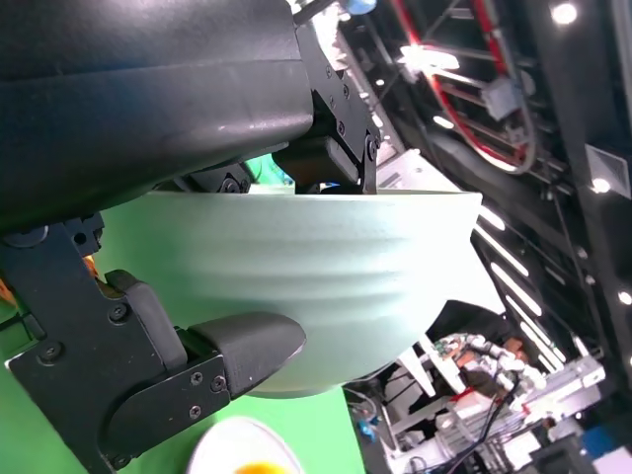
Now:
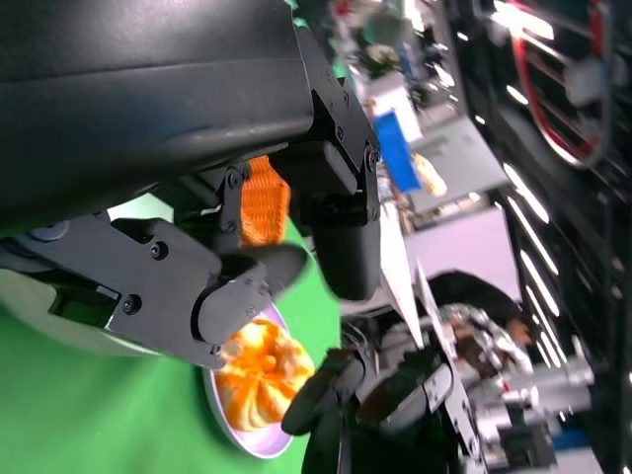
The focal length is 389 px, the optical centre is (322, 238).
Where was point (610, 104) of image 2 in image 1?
[528, 112]
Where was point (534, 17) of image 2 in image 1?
[439, 52]
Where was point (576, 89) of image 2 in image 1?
[495, 106]
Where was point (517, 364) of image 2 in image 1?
[529, 381]
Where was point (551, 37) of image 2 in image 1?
[457, 67]
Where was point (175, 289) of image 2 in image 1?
moved
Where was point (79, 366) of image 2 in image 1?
out of view
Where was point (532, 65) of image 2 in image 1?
[450, 94]
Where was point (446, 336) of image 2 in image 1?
[449, 369]
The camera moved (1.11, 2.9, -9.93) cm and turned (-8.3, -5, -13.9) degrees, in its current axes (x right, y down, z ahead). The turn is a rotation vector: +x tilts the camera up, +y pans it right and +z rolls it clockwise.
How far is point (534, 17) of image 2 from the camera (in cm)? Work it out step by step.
Match in image 1: (439, 52)
Lens distortion: small
Without the rotation = (439, 52) rotated by (8.3, 5, 13.9) degrees = (543, 12)
Disparity in x = 543 - 534 = 9 px, too small to triangulate
Depth by eye ≈ 411.4 cm
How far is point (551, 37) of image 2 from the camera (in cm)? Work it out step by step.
Match in image 1: (457, 67)
Lens distortion: small
Without the rotation = (457, 67) rotated by (8.3, 5, 13.9) degrees = (557, 34)
Disparity in x = 557 - 551 = 6 px, too small to triangulate
Depth by eye ≈ 401.7 cm
